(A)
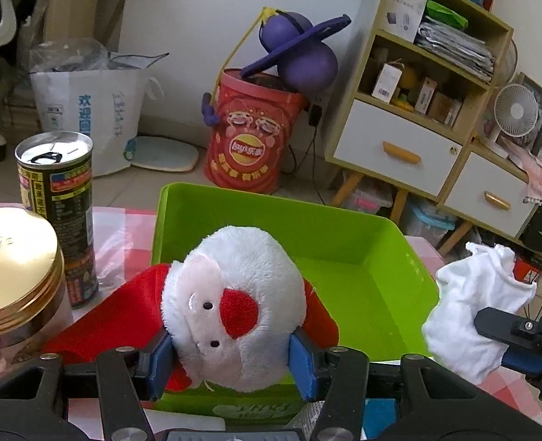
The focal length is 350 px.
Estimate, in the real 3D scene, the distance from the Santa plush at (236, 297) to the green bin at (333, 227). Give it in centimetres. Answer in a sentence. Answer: Taking depth into account, the Santa plush at (236, 297) and the green bin at (333, 227) are 25.5 cm apart.
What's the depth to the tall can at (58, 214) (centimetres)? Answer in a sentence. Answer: The distance from the camera to the tall can at (58, 214) is 18.7 cm.
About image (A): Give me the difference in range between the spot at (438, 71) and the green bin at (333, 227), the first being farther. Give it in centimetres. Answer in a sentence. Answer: Measured from the camera, the spot at (438, 71) sits behind the green bin at (333, 227) by 59.1 cm.
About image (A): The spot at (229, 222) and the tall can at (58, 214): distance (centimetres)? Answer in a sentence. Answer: The distance from the spot at (229, 222) to the tall can at (58, 214) is 16.9 cm.
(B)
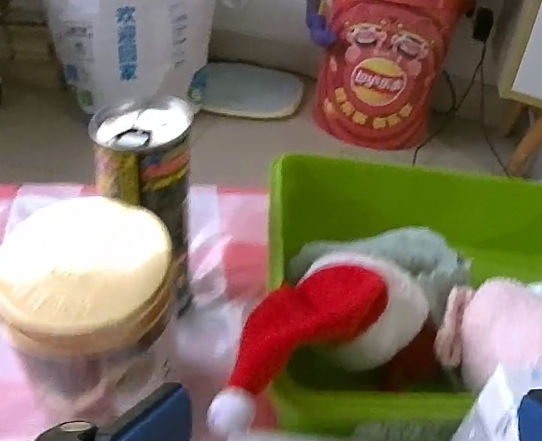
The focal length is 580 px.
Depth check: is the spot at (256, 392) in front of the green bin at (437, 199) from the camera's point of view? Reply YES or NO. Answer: YES
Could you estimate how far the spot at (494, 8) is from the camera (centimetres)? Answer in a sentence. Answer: The distance from the camera to the spot at (494, 8) comes out to 108.2 cm.
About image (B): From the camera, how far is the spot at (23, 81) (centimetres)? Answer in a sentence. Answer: Along the camera's viewing axis, the spot at (23, 81) is 119.1 cm out.
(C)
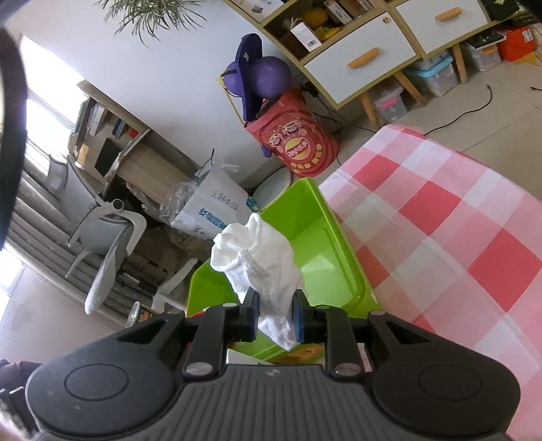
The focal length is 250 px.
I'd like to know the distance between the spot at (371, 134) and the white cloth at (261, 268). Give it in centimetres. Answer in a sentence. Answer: In the real scene, the spot at (371, 134) and the white cloth at (261, 268) are separated by 92.8 cm, point to point.
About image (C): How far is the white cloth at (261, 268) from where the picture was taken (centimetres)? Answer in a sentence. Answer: The white cloth at (261, 268) is at a depth of 11.8 cm.
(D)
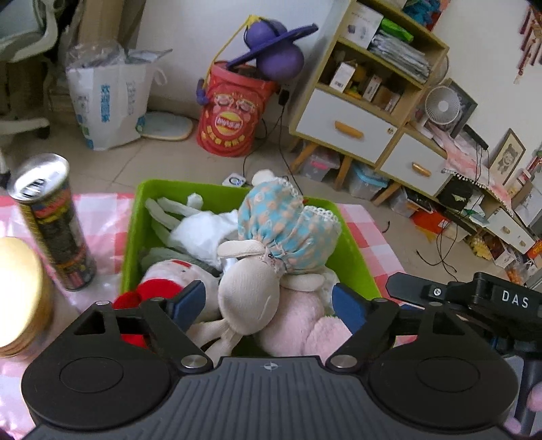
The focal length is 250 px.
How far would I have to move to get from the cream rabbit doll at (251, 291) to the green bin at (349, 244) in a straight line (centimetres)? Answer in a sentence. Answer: The actual distance between the cream rabbit doll at (251, 291) and the green bin at (349, 244) is close to 16.7 cm.
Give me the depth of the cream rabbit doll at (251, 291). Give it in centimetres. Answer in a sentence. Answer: The cream rabbit doll at (251, 291) sits 17.4 cm from the camera.
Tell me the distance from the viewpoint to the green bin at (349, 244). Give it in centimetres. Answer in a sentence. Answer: From the lens, the green bin at (349, 244) is about 29.8 cm away.
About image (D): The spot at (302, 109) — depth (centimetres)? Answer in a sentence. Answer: The image puts the spot at (302, 109) at a depth of 80.1 cm.
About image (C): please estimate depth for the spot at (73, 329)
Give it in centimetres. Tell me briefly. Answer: The spot at (73, 329) is at a depth of 120.5 cm.
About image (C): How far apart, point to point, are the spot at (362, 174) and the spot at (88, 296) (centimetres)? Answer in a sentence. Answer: The distance of the spot at (362, 174) from the spot at (88, 296) is about 131.1 cm.
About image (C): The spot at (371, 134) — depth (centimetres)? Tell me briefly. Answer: The spot at (371, 134) is at a depth of 86.1 cm.
